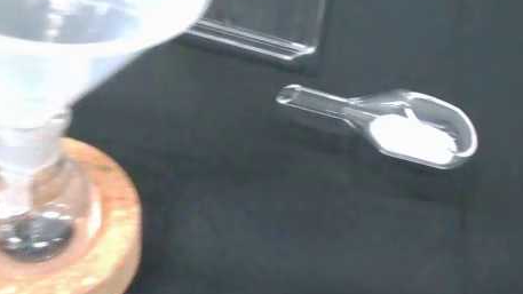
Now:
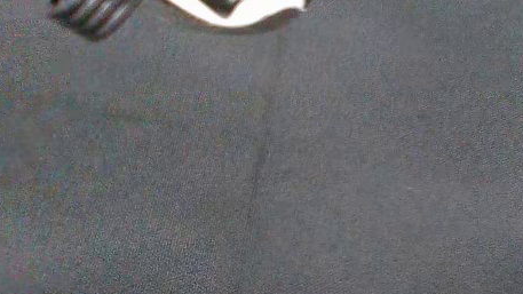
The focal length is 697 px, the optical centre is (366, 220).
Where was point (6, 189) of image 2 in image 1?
[338, 235]
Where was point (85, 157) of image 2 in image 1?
[372, 216]
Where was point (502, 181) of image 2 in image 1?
out of view
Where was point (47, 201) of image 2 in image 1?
[359, 242]
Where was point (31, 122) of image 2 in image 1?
[341, 197]
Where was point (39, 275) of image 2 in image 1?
[364, 282]
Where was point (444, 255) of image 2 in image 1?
out of view
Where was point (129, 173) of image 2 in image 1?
[396, 225]
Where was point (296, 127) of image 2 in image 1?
[477, 197]
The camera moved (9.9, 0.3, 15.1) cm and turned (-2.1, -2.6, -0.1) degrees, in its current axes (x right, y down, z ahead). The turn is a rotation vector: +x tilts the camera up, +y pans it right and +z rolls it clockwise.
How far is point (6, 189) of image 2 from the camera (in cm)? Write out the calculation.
In image 1: (338, 235)
Lens distortion: small
Without the rotation = (338, 235) rotated by (2.1, 2.6, 0.1) degrees = (370, 209)
Disparity in x = 370 - 6 = 364 px
Pixels from centre = 370 - 366 = 4 px
Depth = (focal length * move right - pixels from centre * move ahead) / disparity = (697 * 9.9 - 4 * 15.1) / 364 = (6900.3 - 60.4) / 364 = 6839.9 / 364 = 18.8 cm
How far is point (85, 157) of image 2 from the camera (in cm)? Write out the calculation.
In image 1: (372, 216)
Lens distortion: small
Without the rotation = (372, 216) rotated by (2.1, 2.6, 0.1) degrees = (404, 190)
Disparity in x = 404 - 85 = 319 px
Pixels from centre = 404 - 366 = 38 px
Depth = (focal length * move right - pixels from centre * move ahead) / disparity = (697 * 9.9 - 38 * 15.1) / 319 = (6900.3 - 573.8) / 319 = 6326.5 / 319 = 19.8 cm
